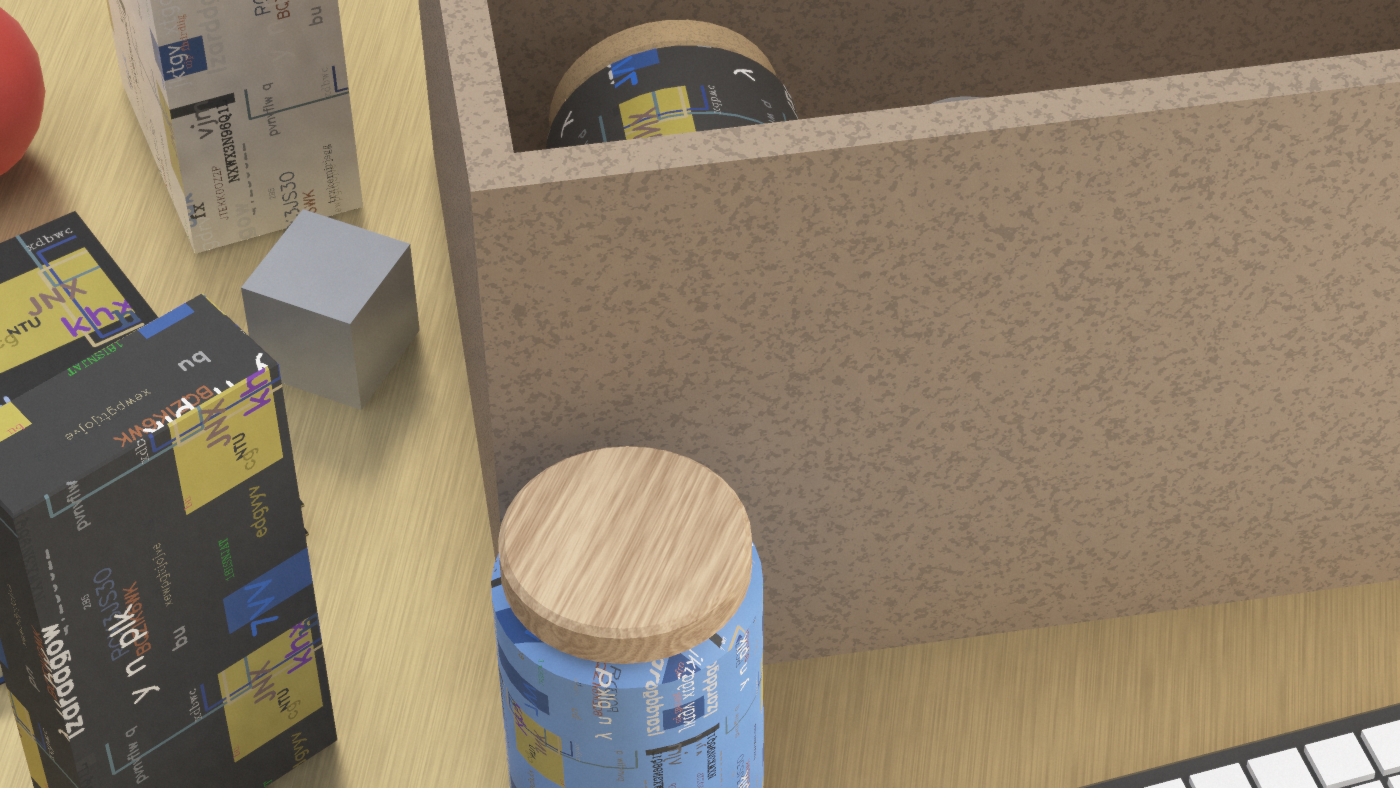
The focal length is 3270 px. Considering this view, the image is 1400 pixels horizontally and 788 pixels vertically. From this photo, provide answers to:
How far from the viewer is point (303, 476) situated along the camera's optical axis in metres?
1.10

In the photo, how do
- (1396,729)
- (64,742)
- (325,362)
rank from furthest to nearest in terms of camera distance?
(325,362) → (1396,729) → (64,742)

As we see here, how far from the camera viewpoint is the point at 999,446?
98.8 cm

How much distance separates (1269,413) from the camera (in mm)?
997

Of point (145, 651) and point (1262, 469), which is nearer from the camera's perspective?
point (145, 651)

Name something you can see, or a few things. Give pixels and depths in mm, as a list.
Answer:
- block [333,307]: 1101 mm

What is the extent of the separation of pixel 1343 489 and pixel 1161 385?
8.7 centimetres

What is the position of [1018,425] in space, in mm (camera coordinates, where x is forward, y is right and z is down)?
(982, 96, 9)

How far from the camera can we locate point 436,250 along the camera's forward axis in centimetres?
118.0

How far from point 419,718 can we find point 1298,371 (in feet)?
0.97

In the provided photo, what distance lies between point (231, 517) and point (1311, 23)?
0.50m

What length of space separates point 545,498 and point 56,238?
0.31 meters

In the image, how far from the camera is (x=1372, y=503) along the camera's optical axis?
3.399 feet

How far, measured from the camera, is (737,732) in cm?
94.4

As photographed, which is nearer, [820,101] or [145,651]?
[145,651]

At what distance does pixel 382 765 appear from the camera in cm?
102.1

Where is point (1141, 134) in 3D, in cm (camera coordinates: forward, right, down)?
(90.3, 12.2, -7.2)

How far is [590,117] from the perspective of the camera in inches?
43.56
